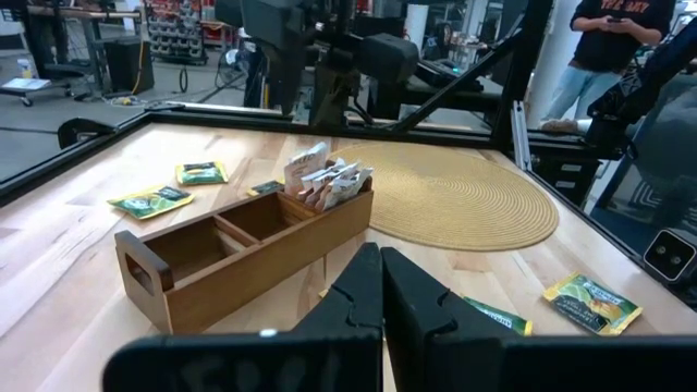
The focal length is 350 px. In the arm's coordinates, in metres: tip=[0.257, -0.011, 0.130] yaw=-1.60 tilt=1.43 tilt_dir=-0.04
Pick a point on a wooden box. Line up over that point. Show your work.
Wooden box: pixel (245, 256)
Going straight down, the gripper lands: below the picture
Gap right in the picture ≈ -0.084 m
Gap up in the picture ≈ 0.136 m
Picture right, in the arm's axes = (cos(yaw), sin(yaw)) = (cos(-1.60), sin(-1.60)) = (-0.029, -1.000)
Picture up, in the arm's axes = (-sin(yaw), cos(yaw)) = (1.000, -0.029)
Move = gap right × picture right + gap up × picture up = -0.084 × (-0.029, -1.000) + 0.136 × (1.000, -0.029) = (0.138, 0.080) m
Target = tip + move = (0.257, -0.011) + (0.138, 0.080) = (0.395, 0.069) m
Distance to move = √(0.138² + 0.080²) = 0.160 m
Lined up before moving (within 0.02 m)? 0.160 ≥ 0.02, so no
